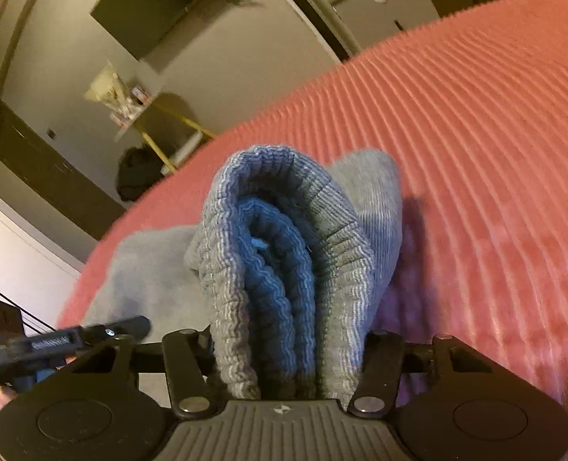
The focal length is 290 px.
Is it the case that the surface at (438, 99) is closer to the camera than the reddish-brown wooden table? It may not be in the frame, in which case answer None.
None
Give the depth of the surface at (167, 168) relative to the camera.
189.6 centimeters
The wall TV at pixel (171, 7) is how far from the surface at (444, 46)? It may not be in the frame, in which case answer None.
173.2 centimeters
